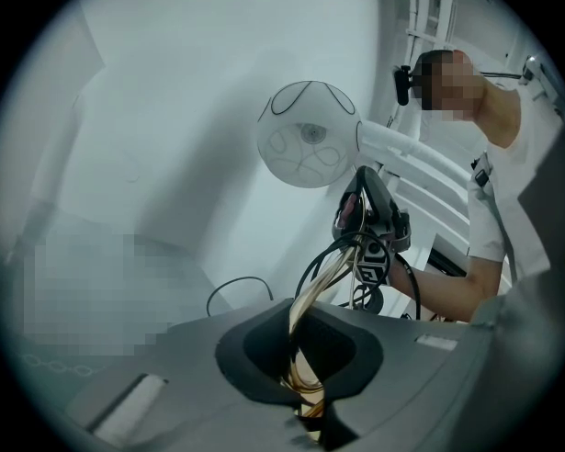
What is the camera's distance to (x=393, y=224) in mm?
186

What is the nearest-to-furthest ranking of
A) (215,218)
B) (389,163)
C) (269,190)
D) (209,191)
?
(209,191) < (215,218) < (269,190) < (389,163)

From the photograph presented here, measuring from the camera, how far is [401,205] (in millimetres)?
1122

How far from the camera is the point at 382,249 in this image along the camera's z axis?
17.2 centimetres

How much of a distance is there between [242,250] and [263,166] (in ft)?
1.28

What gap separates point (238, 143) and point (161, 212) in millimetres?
276

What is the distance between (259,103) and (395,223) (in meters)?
0.46

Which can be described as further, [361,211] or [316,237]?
[316,237]

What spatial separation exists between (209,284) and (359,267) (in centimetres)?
34.0

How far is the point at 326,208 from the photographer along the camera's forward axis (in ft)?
4.24

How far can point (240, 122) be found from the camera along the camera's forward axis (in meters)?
0.32

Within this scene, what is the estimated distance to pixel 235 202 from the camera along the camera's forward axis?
18.43 inches

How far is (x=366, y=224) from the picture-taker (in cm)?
20.0

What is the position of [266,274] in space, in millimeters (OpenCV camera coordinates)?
(-125, 385, 1070)

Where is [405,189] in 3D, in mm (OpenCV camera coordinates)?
(1264, -368, 1108)

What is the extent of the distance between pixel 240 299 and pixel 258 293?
25.9 cm

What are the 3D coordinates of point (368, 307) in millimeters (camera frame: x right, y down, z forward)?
(421, 405, 559)

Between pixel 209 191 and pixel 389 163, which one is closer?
pixel 209 191

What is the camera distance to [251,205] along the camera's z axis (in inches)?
21.36

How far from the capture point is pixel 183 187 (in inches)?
11.71

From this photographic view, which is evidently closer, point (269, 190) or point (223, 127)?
point (223, 127)

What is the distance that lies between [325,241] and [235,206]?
921mm

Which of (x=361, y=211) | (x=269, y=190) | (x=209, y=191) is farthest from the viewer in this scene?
(x=269, y=190)
